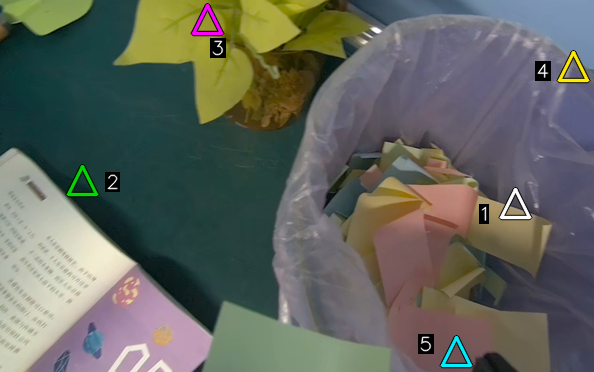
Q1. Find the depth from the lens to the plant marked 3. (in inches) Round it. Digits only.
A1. 8

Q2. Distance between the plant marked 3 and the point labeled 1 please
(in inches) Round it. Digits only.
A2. 11

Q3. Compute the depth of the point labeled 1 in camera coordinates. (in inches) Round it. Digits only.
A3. 11

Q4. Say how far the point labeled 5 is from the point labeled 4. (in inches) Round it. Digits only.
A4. 8

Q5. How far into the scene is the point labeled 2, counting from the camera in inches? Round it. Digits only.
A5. 16

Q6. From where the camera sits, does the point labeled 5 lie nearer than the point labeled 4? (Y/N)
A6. N.

